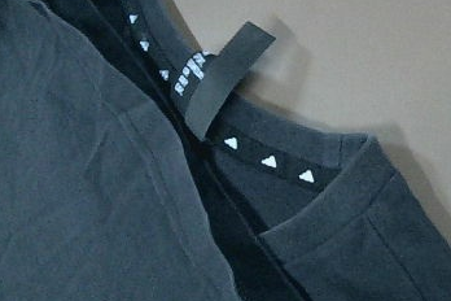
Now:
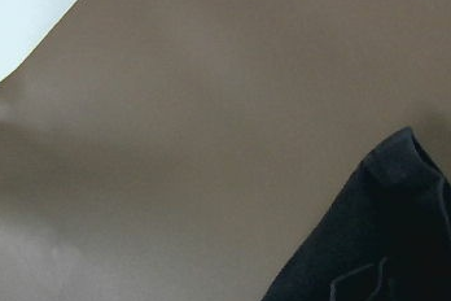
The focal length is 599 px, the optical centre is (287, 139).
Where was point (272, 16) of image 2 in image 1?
out of view
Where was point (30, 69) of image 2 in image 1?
out of view
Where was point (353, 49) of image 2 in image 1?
out of view
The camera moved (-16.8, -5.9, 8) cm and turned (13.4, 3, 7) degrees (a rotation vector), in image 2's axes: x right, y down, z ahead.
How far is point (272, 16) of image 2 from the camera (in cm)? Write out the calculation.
Same point in image 1: out of view, so can't triangulate
Depth by eye ≈ 35.3 cm
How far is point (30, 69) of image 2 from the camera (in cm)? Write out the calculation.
Same point in image 1: out of view, so can't triangulate
Depth by eye ≈ 44.5 cm
